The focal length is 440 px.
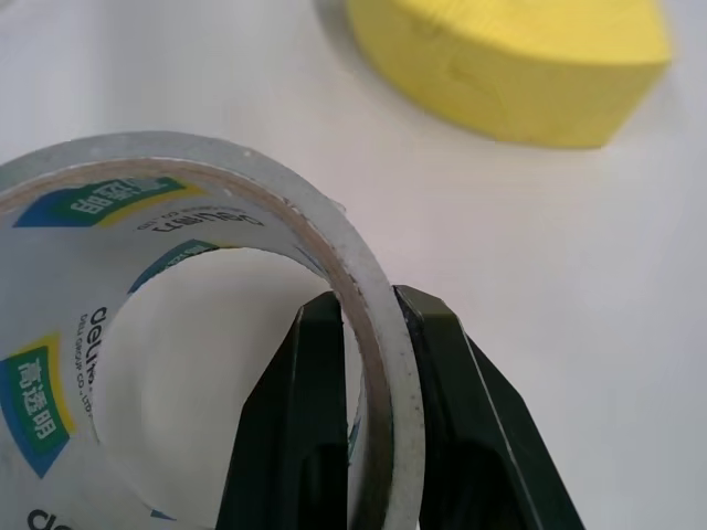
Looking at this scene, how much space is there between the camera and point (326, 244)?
0.217 feet

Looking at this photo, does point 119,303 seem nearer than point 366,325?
No

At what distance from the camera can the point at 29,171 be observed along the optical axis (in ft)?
0.20

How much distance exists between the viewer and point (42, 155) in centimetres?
6.5

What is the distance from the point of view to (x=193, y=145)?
6.6 cm

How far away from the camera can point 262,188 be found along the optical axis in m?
0.07

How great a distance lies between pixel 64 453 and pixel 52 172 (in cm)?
5.9

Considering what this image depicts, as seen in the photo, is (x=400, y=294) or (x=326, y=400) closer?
(x=326, y=400)

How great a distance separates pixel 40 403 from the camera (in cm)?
8.4

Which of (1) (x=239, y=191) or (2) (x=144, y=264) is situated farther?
(2) (x=144, y=264)

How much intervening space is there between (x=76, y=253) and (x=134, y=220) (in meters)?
0.01

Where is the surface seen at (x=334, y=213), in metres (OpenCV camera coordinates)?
(-0.002, -0.008, 0.069)

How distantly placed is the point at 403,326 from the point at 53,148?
0.06 meters

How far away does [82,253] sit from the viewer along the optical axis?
0.08m

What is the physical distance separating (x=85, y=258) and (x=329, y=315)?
0.05m

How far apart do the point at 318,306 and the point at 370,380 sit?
1.5 cm

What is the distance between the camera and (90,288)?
9.1cm

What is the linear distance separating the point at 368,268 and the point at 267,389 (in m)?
0.02

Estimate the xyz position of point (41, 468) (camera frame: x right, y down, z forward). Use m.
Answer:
(-0.058, 0.038, 0.081)

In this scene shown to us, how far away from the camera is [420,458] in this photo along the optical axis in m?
0.06

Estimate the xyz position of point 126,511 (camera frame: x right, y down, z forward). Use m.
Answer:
(-0.047, 0.052, 0.091)
